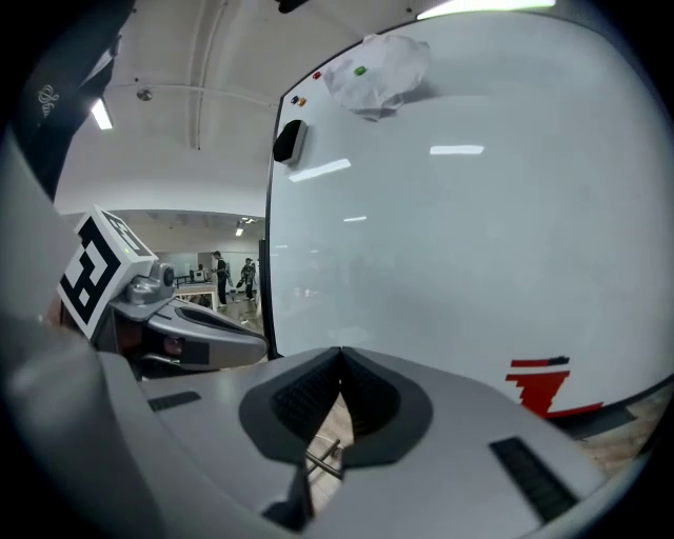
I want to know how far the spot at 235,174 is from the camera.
232.6 cm
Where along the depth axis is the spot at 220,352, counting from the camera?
9.8 cm
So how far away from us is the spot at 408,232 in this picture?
20.4 cm
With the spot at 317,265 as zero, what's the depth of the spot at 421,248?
-10.7 cm
